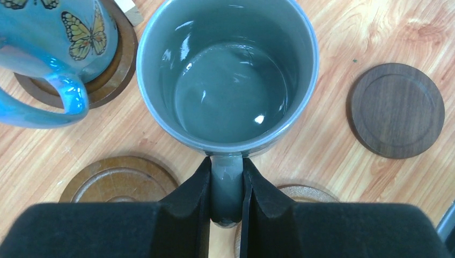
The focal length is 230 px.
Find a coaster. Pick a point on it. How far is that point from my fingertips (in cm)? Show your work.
Where the fingertips would meet: at (230, 160), depth ≈ 14.9 cm
Coaster: at (395, 103), depth ≈ 21.3 cm
Forward = object depth - fingertip depth = 21.3 - 14.9 = 6.4 cm
Right of the fingertips ≈ 15.4 cm
Down from the fingertips ≈ -4.4 cm
Straight-line distance = sqrt(forward^2 + right^2 + down^2) = sqrt(6.4^2 + 15.4^2 + (-4.4)^2) = 17.2 cm
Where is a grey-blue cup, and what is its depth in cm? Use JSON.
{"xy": [228, 56], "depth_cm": 17.0}
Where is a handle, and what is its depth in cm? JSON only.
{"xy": [19, 115], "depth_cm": 12.1}
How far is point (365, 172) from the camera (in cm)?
21.3
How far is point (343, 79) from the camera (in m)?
0.220
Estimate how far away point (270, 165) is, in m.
0.212
